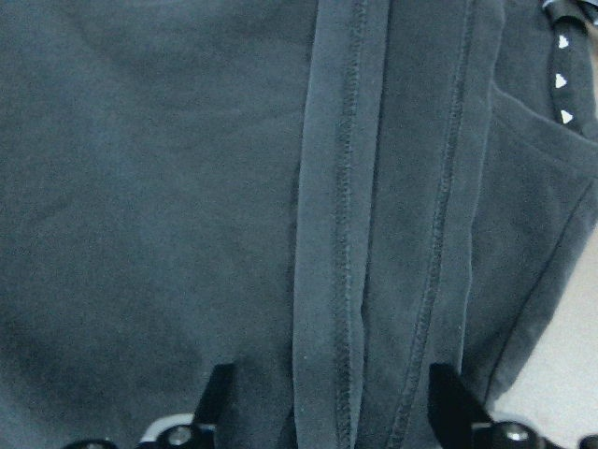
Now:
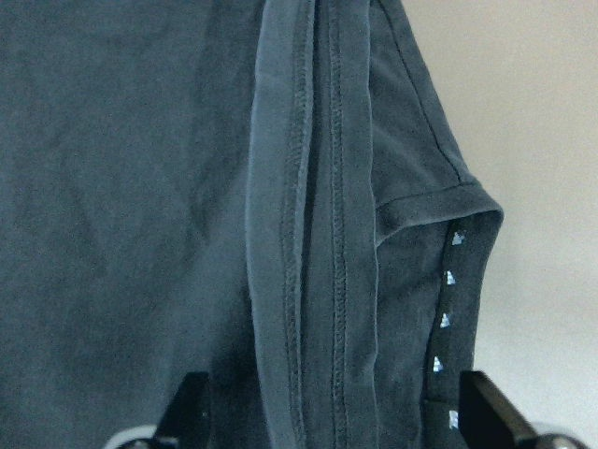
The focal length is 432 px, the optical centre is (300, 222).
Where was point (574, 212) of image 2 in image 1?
out of view
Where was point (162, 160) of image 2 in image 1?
out of view
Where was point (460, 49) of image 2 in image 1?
out of view
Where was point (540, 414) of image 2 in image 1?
out of view
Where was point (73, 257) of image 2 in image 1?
out of view
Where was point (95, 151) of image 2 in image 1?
out of view
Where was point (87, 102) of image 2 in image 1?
out of view
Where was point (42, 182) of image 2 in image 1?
out of view
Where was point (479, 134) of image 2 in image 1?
out of view
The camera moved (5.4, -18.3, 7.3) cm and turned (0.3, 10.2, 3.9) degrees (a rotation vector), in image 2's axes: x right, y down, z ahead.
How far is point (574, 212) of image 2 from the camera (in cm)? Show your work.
Match in image 1: out of view, so can't triangulate
Depth by eye ≈ 27.2 cm
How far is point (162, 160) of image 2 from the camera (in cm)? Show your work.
Match in image 1: out of view, so can't triangulate
Depth by eye ≈ 19.6 cm
